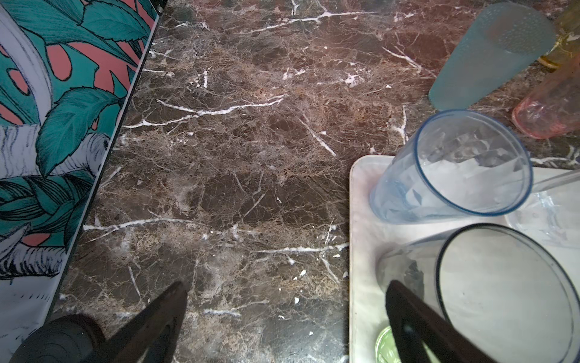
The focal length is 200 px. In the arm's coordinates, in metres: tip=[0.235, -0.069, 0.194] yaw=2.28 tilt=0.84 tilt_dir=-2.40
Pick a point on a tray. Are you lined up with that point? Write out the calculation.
Tray: at (375, 236)
Spot straight below the gripper: (286, 272)
Error right in the picture ≈ 0.120 m
Error up in the picture ≈ 0.042 m
Picture right, in the arm's axes = (cos(yaw), sin(yaw)) = (cos(2.28), sin(2.28)) = (-0.651, 0.759)
Picture up, in the arm's axes = (-sin(yaw), cos(yaw)) = (-0.759, -0.651)
Move = error right × picture right + error up × picture up = 0.120 × (-0.651, 0.759) + 0.042 × (-0.759, -0.651) = (-0.110, 0.064) m
Goal = tip + move = (0.235, -0.069) + (-0.110, 0.064) = (0.125, -0.005) m
Distance to move = √((-0.110)² + 0.064²) = 0.127 m
Lined up (within 0.02 m)? 0.127 ≥ 0.02, so no
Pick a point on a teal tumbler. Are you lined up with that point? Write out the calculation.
Teal tumbler: at (510, 34)
Spot straight below the gripper: (286, 272)
Error right in the picture ≈ 0.255 m
Error up in the picture ≈ 0.232 m
Picture right, in the arm's axes = (cos(yaw), sin(yaw)) = (cos(2.28), sin(2.28)) = (-0.651, 0.759)
Picture up, in the arm's axes = (-sin(yaw), cos(yaw)) = (-0.759, -0.651)
Move = error right × picture right + error up × picture up = 0.255 × (-0.651, 0.759) + 0.232 × (-0.759, -0.651) = (-0.342, 0.043) m
Goal = tip + move = (0.235, -0.069) + (-0.342, 0.043) = (-0.107, -0.026) m
Distance to move = √((-0.342)² + 0.043²) = 0.345 m
Lined up (within 0.02 m)? 0.345 ≥ 0.02, so no
